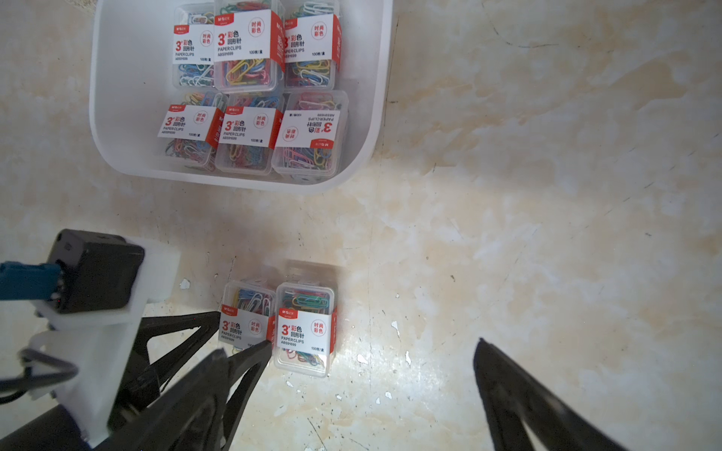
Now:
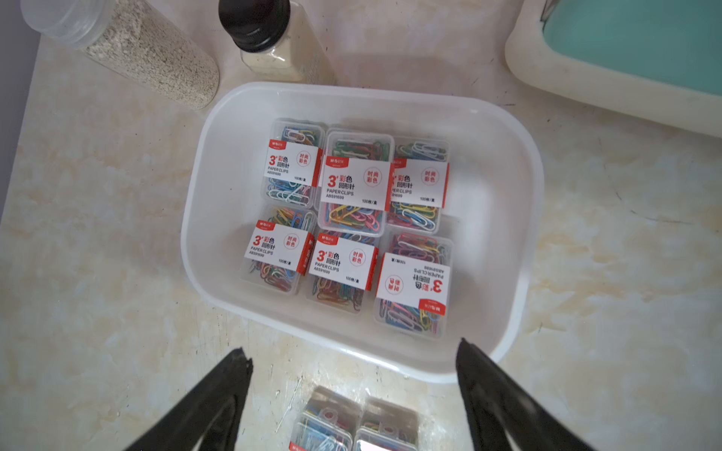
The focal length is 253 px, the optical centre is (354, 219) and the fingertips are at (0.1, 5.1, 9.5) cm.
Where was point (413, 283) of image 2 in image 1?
[307, 129]
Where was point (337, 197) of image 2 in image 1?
[227, 54]
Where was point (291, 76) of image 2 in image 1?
out of view
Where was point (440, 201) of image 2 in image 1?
[330, 53]
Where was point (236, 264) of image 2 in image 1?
[153, 149]
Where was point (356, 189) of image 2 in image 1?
[242, 42]
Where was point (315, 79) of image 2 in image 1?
out of view
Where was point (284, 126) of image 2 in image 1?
[189, 13]
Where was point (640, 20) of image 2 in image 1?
out of view
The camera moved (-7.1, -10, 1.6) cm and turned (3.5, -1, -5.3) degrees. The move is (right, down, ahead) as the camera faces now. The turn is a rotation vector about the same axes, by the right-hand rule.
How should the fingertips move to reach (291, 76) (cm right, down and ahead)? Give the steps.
Match in image 1: out of view, so can't triangulate
Depth by eye ≈ 18.8 cm
Right of the camera ≈ -4.6 cm
Down from the camera ≈ -9.9 cm
Offset = (right, down, depth) − fingertips = (-4.6, -9.9, 18.8) − (0.1, 5.1, 9.5) = (-4.7, -15.0, 9.3) cm
Would closing now pinch that exact spot? no
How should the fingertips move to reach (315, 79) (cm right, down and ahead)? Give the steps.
Match in image 1: out of view, so can't triangulate
Depth by eye ≈ 20.8 cm
Right of the camera ≈ -3.2 cm
Down from the camera ≈ -10.7 cm
Offset = (right, down, depth) − fingertips = (-3.2, -10.7, 20.8) − (0.1, 5.1, 9.5) = (-3.3, -15.8, 11.3) cm
Would closing now pinch that exact spot? no
